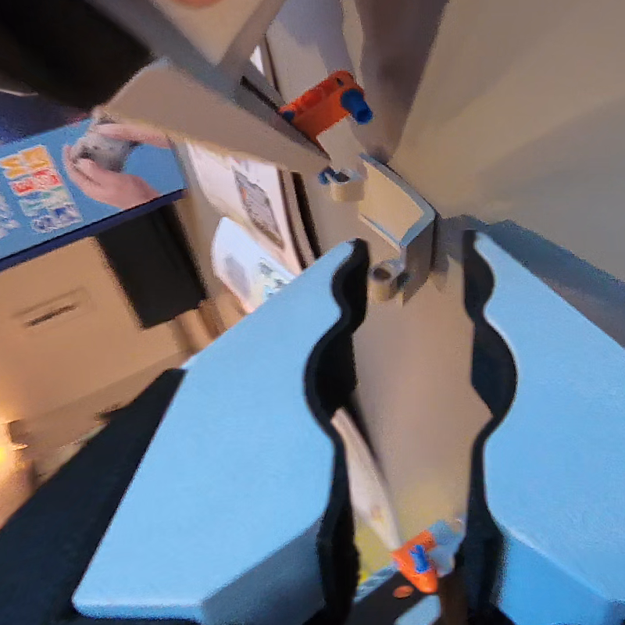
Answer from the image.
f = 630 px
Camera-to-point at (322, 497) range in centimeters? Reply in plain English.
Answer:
It's about 7.6 cm away.
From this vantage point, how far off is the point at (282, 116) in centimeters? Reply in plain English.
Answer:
Around 15.4 cm.
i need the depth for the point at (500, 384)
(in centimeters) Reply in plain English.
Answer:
Maybe 9.7 cm.
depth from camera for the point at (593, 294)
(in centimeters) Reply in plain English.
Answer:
Around 12.0 cm.
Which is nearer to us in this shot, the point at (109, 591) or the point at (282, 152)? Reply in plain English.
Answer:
I'd say the point at (109, 591).
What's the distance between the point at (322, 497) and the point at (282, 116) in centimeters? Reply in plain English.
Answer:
About 10.5 cm.
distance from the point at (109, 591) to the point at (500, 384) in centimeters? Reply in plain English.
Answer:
About 6.0 cm apart.
